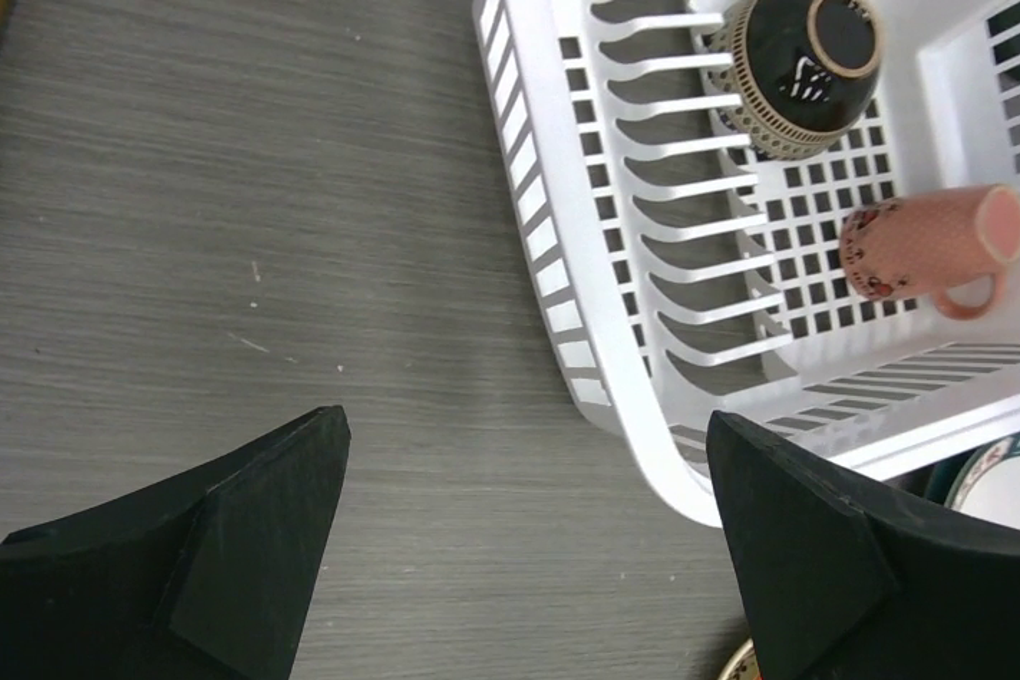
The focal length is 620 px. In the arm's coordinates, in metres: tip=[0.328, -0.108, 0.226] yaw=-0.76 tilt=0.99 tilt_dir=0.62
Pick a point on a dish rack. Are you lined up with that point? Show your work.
Dish rack: at (888, 383)
Going straight down, the gripper lands at: (420, 411)
Offset right in the image ~ 0.259 m
Offset up in the image ~ 0.017 m
Image right, in the arm's axes = (cos(yaw), sin(yaw)) = (cos(-0.76), sin(-0.76)) = (0.725, -0.689)
Image up, in the arm's axes = (-sin(yaw), cos(yaw)) = (0.689, 0.725)
Move = offset right * image right + offset up * image up = 0.259 * (0.725, -0.689) + 0.017 * (0.689, 0.725) = (0.199, -0.166) m
Goal = tip + move = (0.328, -0.108) + (0.199, -0.166) = (0.527, -0.274) m
Length of the move = sqrt(0.199**2 + (-0.166)**2) = 0.259 m
Lined up (within 0.02 m)? 0.259 >= 0.02, so no
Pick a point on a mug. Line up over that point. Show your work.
Mug: at (936, 240)
Going straight down, the gripper lands at: (420, 411)
Offset right in the image ~ 0.288 m
Offset up in the image ~ 0.101 m
Image right, in the arm's axes = (cos(yaw), sin(yaw)) = (cos(-0.76), sin(-0.76)) = (0.725, -0.689)
Image up, in the arm's axes = (-sin(yaw), cos(yaw)) = (0.689, 0.725)
Move = offset right * image right + offset up * image up = 0.288 * (0.725, -0.689) + 0.101 * (0.689, 0.725) = (0.278, -0.125) m
Goal = tip + move = (0.328, -0.108) + (0.278, -0.125) = (0.606, -0.233) m
Length of the move = sqrt(0.278**2 + (-0.125)**2) = 0.305 m
Lined up to begin with (within 0.02 m)? 0.305 >= 0.02, so no
